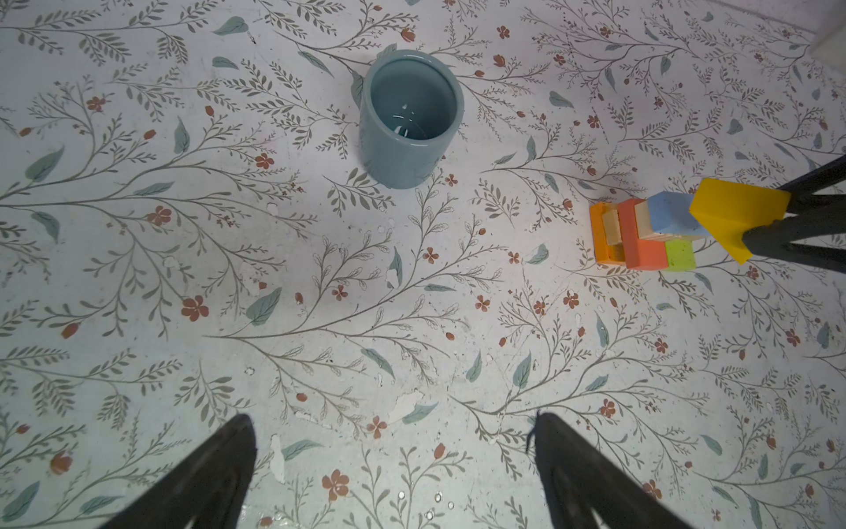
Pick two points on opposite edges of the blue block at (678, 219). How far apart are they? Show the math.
True span ≈ 3.5 cm
Opposite edges: (674, 192), (681, 236)
Span in pixels = sqrt((681 - 674)^2 + (236 - 192)^2) = 45 px
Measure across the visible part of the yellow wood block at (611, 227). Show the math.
True span ≈ 3.3 cm
Opposite edges: (608, 209), (614, 244)
Span in pixels = sqrt((614 - 608)^2 + (244 - 209)^2) = 36 px
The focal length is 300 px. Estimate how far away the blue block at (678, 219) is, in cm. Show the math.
Depth = focal length * true span / span in pixels = 300 * 3.5 / 45 = 23.3 cm
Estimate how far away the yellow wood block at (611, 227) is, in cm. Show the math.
Depth = focal length * true span / span in pixels = 300 * 3.3 / 36 = 27.5 cm
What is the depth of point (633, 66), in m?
0.376
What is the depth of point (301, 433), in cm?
22.5
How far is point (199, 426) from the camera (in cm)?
21.4
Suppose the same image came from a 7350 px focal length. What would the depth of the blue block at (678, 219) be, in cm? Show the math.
Depth = focal length * true span / span in pixels = 7350 * 3.5 / 45 = 571.7 cm
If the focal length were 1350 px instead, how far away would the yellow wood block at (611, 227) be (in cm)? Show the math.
Depth = focal length * true span / span in pixels = 1350 * 3.3 / 36 = 123.8 cm
